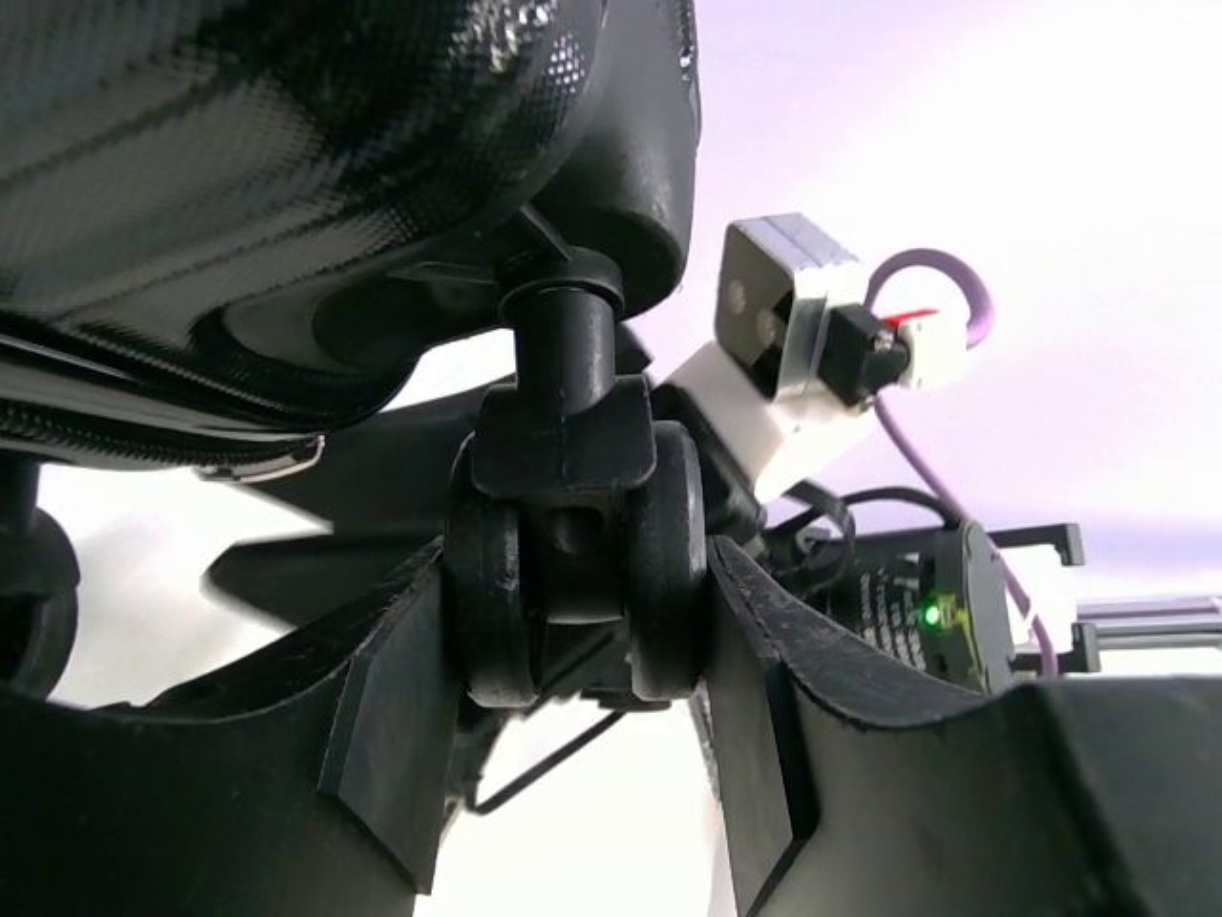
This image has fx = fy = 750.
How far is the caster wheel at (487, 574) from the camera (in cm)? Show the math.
True span ≈ 1.2 cm
Edge pixels: (447, 578), (519, 571)
Span in pixels = √((519 − 447)² + (578 − 571)²) = 72 px
Depth = focal length × true span ÷ span in pixels = 750 × 1.2 ÷ 72 = 12.5 cm
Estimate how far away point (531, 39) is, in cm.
8.6
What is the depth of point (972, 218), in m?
0.559
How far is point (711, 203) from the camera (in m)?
0.597
